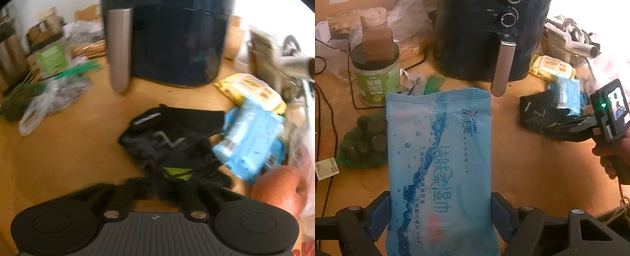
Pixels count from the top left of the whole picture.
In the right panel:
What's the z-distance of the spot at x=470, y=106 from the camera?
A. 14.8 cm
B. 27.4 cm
A
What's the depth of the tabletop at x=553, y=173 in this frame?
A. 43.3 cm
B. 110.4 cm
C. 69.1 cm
A
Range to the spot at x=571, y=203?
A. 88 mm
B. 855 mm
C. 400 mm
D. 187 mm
C
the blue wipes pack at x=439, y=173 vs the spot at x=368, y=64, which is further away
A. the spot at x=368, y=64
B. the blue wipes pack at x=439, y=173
A
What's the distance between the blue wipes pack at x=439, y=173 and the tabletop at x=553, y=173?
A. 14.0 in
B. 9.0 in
A
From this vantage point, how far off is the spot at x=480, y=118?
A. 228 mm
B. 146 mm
B
